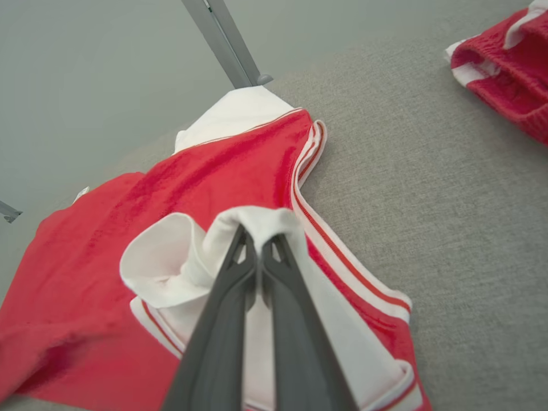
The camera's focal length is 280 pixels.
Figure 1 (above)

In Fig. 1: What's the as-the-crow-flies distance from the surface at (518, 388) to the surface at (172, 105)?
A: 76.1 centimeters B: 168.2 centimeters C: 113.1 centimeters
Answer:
A: 76.1 centimeters
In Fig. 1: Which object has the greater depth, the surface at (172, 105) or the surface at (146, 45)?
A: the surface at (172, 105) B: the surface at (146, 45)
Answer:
A: the surface at (172, 105)
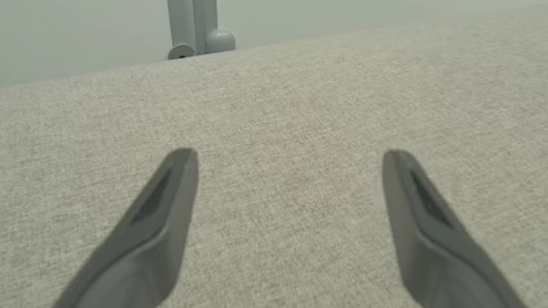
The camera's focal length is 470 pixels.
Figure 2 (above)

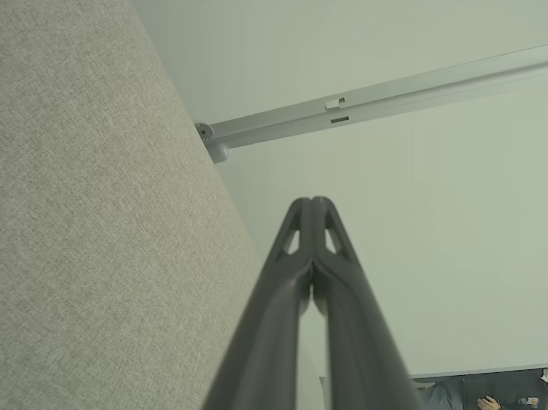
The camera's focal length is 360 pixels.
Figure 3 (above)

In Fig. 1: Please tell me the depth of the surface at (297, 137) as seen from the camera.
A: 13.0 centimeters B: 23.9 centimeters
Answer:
B: 23.9 centimeters
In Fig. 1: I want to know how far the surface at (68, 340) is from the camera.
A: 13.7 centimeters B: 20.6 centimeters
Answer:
B: 20.6 centimeters
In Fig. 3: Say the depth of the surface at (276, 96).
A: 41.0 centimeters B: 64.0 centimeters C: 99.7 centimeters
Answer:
B: 64.0 centimeters
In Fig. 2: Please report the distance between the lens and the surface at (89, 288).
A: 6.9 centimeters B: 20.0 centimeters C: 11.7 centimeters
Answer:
A: 6.9 centimeters
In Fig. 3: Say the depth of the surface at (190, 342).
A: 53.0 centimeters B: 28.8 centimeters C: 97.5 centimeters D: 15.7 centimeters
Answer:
B: 28.8 centimeters
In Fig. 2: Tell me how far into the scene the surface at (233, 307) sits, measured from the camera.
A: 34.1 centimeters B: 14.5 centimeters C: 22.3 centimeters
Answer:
B: 14.5 centimeters
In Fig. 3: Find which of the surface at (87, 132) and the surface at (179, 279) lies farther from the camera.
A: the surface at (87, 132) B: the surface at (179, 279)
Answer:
B: the surface at (179, 279)
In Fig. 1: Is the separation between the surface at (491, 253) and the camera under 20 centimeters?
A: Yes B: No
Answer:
A: Yes
